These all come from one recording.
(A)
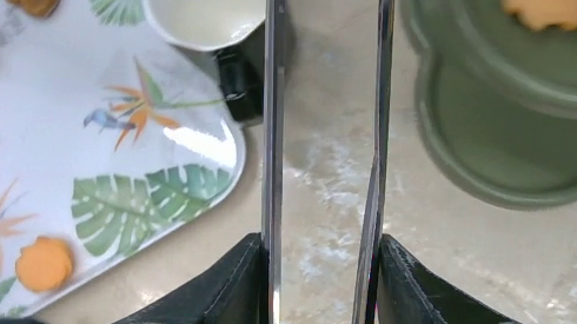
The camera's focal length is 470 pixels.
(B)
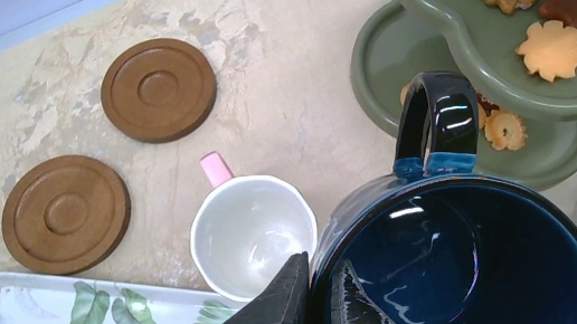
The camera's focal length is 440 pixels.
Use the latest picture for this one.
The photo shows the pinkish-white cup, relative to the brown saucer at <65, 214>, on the right.
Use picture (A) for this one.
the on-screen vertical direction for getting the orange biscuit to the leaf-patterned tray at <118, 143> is up
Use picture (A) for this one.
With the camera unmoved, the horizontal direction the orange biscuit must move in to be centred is right.
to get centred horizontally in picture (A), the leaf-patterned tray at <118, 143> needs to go right.
